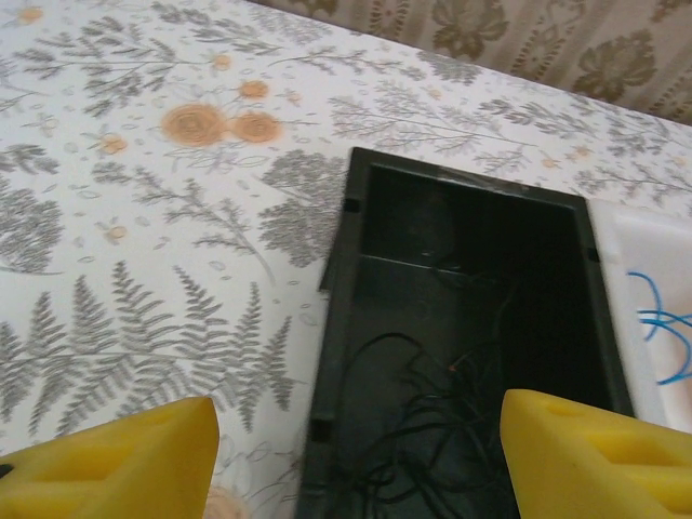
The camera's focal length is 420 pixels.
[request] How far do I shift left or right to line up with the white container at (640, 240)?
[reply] 5.8 in to the right, approximately.
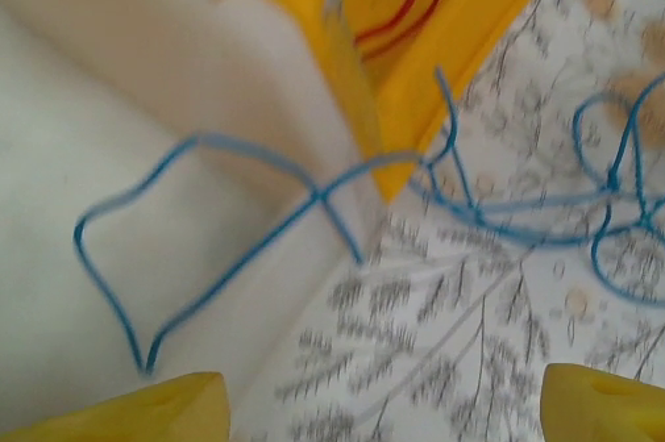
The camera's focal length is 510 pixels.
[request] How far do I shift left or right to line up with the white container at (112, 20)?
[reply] 2.5 in to the left, approximately.
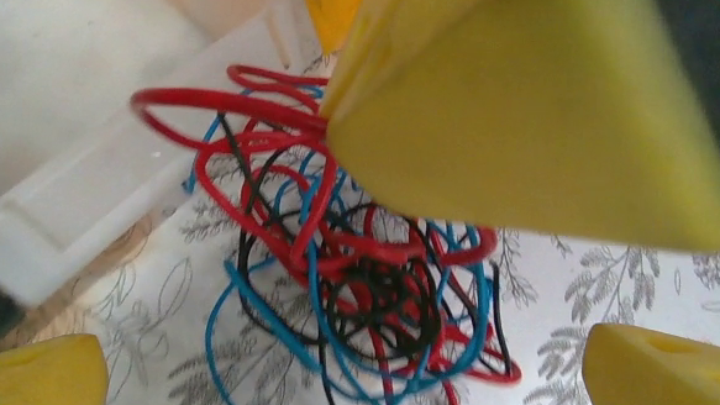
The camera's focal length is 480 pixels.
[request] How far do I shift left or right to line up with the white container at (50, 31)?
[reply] 4.4 in to the left, approximately.
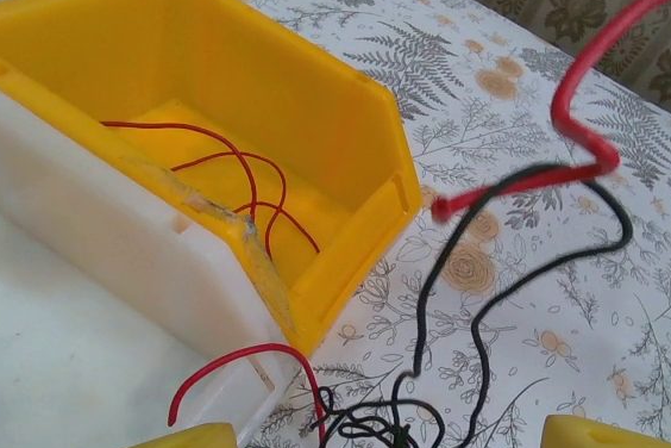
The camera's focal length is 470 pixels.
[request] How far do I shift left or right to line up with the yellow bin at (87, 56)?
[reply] 5.5 in to the left, approximately.
